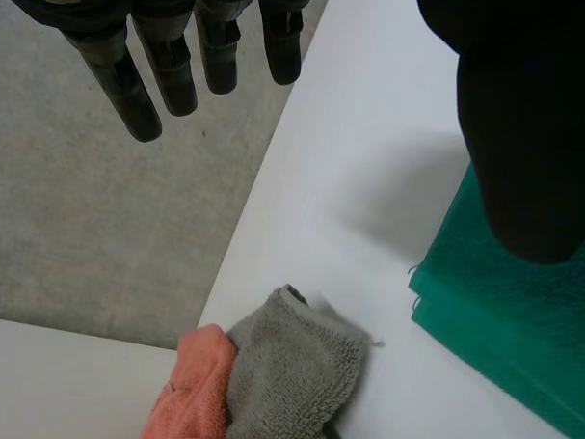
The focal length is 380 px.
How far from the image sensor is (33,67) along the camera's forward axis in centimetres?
48.2

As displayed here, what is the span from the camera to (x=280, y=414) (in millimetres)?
216

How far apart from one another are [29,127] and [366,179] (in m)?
0.461

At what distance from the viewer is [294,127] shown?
51.5 cm

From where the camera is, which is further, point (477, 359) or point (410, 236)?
point (410, 236)

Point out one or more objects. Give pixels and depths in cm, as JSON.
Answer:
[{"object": "grey cloth", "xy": [293, 376], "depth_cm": 22.8}]

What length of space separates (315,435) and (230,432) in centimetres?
5.7

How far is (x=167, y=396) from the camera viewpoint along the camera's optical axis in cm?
35.2

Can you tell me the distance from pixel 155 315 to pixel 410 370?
1.713 feet

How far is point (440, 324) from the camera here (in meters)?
0.185

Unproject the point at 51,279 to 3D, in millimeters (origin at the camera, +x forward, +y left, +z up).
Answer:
(559, 359, -89)

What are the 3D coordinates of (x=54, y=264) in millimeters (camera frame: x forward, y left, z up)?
(555, 352, -67)

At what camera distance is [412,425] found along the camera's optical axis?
0.611 feet

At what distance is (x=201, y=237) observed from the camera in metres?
0.614

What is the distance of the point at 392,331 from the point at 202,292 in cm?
47.4

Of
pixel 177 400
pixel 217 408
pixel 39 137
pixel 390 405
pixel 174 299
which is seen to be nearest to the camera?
pixel 390 405

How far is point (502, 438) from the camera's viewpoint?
0.481 feet

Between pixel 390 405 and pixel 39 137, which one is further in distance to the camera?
pixel 39 137
